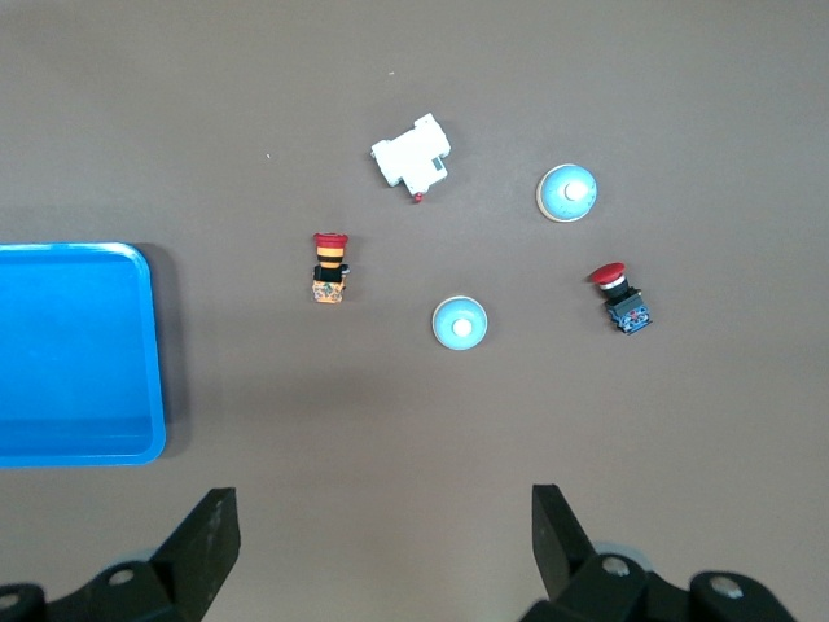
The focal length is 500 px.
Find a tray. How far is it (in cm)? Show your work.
Location: (79, 349)
Edge pixels: (82, 244), (82, 464)
Apparent size = 464 − 244 = 220 px
Real size ≈ 25.9 cm
Depth = focal length × real size / apparent size = 500 × 25.9 / 220 = 58.9 cm
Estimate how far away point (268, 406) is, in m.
0.612
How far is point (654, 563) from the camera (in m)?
0.640
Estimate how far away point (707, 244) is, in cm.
58.0
